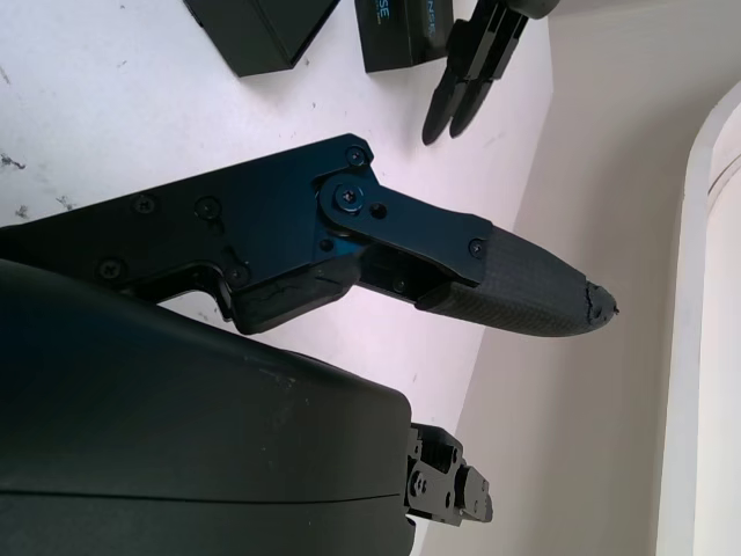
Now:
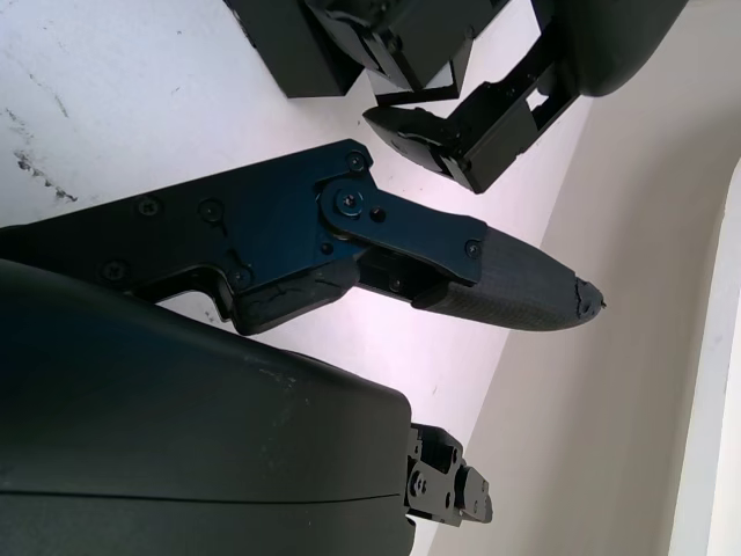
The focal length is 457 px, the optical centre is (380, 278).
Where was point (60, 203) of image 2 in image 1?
[7, 170]
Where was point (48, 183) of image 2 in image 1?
out of view
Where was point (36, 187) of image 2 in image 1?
out of view
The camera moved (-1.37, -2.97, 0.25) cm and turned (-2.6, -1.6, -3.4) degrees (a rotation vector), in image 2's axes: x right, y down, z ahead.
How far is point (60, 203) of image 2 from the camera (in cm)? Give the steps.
Same point in image 1: (7, 170)
Lens distortion: small
Without the rotation = (7, 170) rotated by (2.6, 1.6, 3.4) degrees = (31, 129)
Disparity in y = 129 - 203 = -74 px
Pixels from centre = 129 - 278 = -149 px
Depth = (focal length * move down - pixels from centre * move ahead) / disparity = (457 * (-2.97) - (-149) * 0.25) / (-74) = (-1357.29 - (-37.25)) / (-74) = -1320.04 / (-74) = 17.8 cm
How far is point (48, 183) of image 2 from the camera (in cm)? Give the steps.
Same point in image 1: out of view, so can't triangulate
Depth by eye ~ 16.7 cm
